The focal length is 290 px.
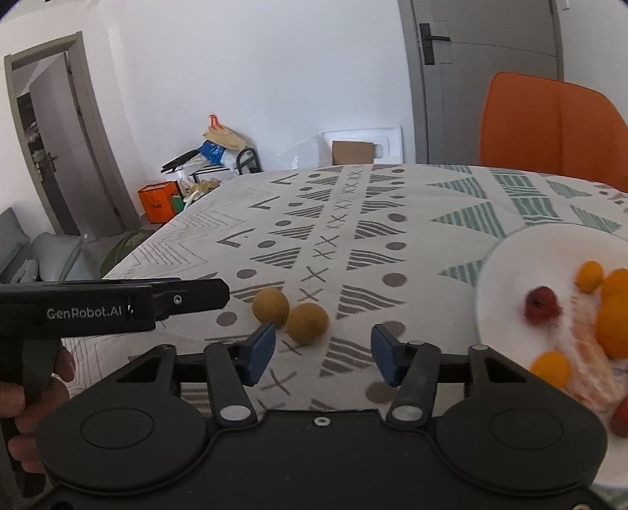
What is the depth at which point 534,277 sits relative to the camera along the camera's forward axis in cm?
16.8

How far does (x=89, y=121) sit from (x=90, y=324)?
109.95 inches

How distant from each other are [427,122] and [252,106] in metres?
1.051

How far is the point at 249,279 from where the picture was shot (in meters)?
0.246

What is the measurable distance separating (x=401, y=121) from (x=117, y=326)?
1.629 meters

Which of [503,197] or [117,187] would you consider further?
[117,187]

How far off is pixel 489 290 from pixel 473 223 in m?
0.134

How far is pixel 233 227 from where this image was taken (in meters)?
0.344

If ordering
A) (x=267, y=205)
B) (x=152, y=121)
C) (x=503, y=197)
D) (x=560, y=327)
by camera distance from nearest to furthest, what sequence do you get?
(x=560, y=327), (x=503, y=197), (x=267, y=205), (x=152, y=121)

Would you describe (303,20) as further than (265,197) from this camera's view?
Yes

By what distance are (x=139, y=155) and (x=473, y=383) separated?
9.144 ft

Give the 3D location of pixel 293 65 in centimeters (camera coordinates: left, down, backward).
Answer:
(16.1, -110.1, -139.5)

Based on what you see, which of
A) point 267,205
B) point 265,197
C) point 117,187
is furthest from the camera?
point 117,187

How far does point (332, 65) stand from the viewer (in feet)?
4.410

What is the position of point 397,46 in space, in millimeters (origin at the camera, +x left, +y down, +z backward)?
(-386, -1092, -1180)

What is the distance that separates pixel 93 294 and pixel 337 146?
1.648 m

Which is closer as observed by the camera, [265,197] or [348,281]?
[348,281]

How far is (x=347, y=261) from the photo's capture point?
0.247 m

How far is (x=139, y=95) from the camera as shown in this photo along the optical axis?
1729 millimetres

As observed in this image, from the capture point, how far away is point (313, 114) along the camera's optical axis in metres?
1.555

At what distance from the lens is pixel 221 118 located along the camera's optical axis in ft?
5.637

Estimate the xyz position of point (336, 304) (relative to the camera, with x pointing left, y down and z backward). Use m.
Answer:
(-0.010, 0.033, -0.211)

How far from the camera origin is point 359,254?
0.827ft
